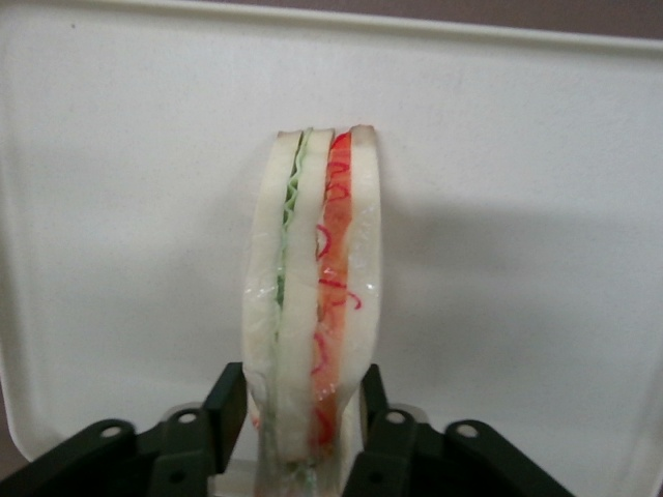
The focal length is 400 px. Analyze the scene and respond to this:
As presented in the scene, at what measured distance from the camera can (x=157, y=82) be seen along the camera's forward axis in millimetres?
190

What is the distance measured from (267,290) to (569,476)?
0.226 meters

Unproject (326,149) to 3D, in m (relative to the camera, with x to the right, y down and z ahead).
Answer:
(-0.003, -0.044, 0.171)

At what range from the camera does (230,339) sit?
22.6cm

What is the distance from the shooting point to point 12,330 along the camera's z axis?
0.231 m

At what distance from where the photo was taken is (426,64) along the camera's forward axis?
181 millimetres

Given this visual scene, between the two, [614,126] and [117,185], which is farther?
[117,185]

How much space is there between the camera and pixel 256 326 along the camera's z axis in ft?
0.448

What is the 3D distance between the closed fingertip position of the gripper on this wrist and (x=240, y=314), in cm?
7.2

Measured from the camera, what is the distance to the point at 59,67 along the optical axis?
0.191m

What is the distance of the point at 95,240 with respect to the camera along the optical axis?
214mm

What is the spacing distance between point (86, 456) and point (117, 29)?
181 millimetres

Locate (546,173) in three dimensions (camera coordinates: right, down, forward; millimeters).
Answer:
(102, -39, 191)

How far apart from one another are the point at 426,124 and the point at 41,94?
0.611 ft

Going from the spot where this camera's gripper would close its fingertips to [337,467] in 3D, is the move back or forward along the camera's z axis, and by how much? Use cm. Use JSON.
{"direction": "back", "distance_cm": 2.9}

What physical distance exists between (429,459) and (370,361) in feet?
0.128

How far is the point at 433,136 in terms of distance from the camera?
190 millimetres

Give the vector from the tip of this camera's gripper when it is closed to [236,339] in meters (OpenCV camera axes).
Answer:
(-0.043, -0.005, 0.062)

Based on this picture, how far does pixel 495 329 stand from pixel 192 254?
0.167 meters

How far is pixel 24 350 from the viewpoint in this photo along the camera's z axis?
23.5 centimetres

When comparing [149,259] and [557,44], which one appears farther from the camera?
[149,259]

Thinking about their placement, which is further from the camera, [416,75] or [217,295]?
[217,295]

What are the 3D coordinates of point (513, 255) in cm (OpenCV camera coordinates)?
(9.1, 0.1, 20.3)

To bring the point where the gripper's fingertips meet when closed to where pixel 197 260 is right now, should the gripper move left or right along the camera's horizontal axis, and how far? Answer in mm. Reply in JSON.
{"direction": "left", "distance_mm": 61}

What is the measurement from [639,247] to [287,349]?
18.3 centimetres
